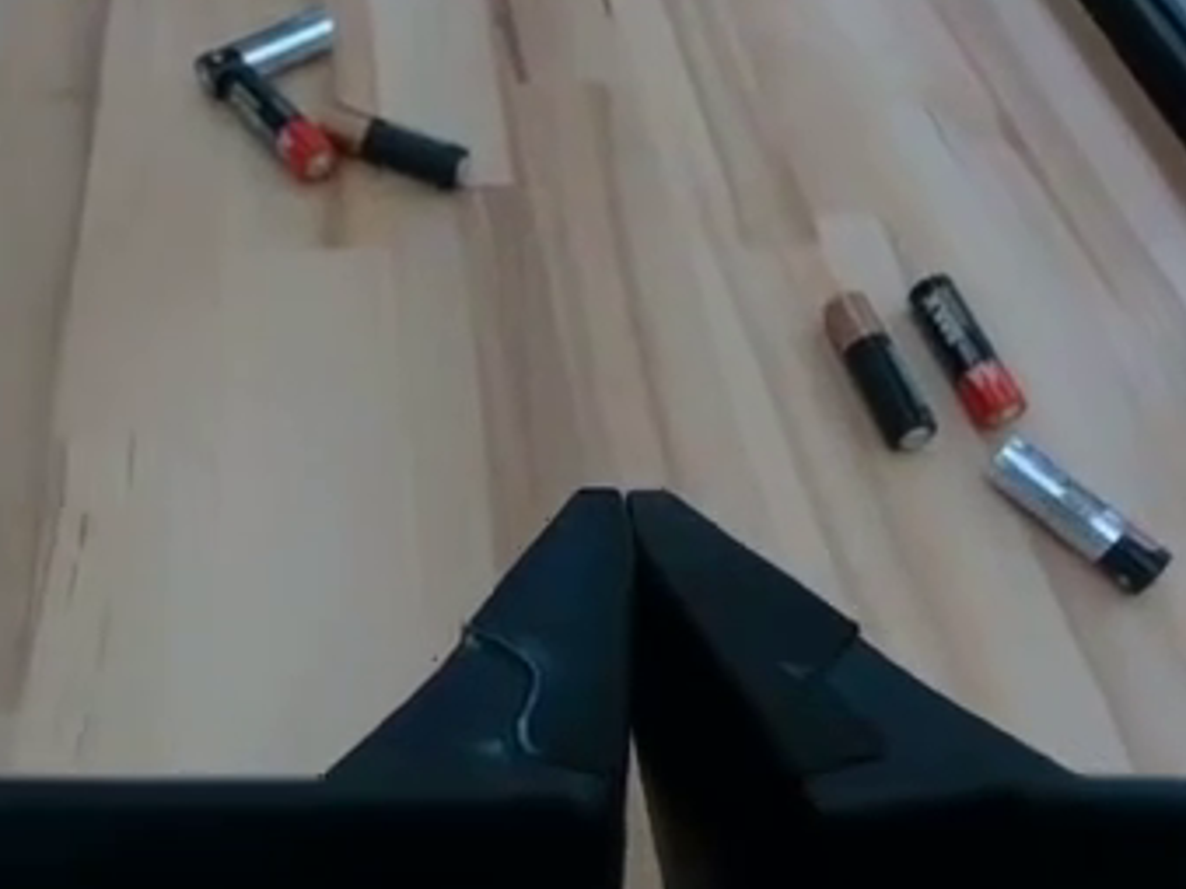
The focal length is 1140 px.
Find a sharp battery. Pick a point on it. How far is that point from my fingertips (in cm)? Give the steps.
Where the fingertips would meet: at (612, 540), depth ~ 10.9 cm
Sharp battery: at (956, 337), depth ~ 33.0 cm
Ahead = object depth - fingertip depth = 33.0 - 10.9 = 22.1 cm
Right of the fingertips ~ 12.1 cm
Down from the fingertips ~ -2.1 cm
Distance = sqrt(ahead**2 + right**2 + down**2) = sqrt(22.1**2 + 12.1**2 + (-2.1)**2) = 25.3 cm
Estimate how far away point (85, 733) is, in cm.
24.9
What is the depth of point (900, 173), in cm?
38.9
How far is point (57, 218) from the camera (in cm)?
34.2
